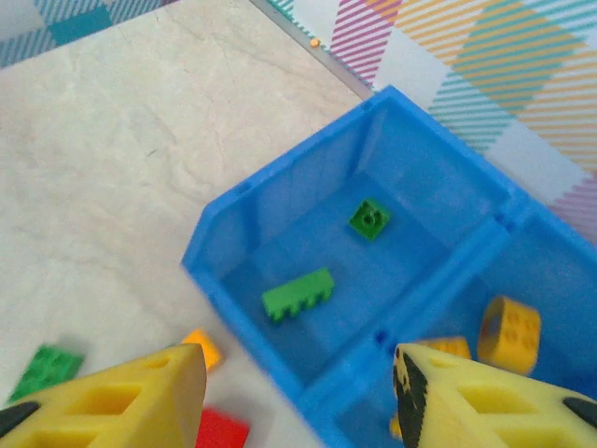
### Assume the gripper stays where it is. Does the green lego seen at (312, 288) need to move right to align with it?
Nope

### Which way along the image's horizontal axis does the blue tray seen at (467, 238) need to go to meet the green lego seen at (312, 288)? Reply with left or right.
Left

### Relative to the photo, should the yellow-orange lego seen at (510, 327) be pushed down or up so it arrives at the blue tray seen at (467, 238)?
Up

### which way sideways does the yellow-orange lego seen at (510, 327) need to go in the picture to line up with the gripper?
Left

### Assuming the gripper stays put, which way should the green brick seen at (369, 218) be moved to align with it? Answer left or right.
Left

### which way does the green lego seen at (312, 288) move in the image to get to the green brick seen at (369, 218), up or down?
Up

